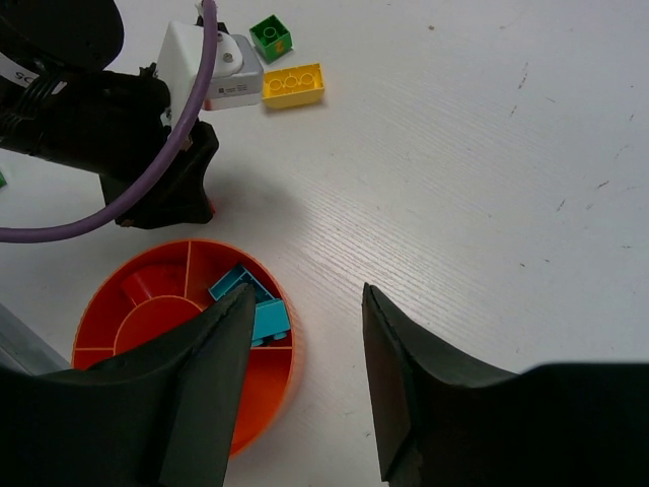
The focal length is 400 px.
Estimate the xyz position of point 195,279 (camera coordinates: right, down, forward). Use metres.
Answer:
(-0.090, 0.021, 0.276)

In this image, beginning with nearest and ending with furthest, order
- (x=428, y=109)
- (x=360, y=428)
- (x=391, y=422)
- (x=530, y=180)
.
(x=391, y=422) → (x=360, y=428) → (x=530, y=180) → (x=428, y=109)

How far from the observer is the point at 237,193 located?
38.6 centimetres

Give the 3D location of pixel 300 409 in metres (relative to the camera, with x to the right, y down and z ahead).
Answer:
(-0.020, 0.133, 0.329)

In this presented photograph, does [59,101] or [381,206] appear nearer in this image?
[59,101]

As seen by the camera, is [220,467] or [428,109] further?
[428,109]

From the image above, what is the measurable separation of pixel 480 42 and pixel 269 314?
1.185 feet

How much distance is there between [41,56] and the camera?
0.572 ft

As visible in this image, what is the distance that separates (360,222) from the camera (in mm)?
368

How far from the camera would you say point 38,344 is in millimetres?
361

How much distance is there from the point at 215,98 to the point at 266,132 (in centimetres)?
15.5

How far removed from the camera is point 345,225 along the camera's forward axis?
36.9 cm

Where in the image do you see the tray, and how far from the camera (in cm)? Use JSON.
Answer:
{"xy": [273, 391], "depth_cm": 26.7}

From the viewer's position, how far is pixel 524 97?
1.278 feet

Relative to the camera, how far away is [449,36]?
416mm

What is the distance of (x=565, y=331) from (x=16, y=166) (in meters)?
0.555

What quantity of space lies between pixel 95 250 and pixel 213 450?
1.148 ft

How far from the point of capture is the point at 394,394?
0.083 metres

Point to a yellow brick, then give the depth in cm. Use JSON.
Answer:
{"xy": [293, 85], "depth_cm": 38.9}
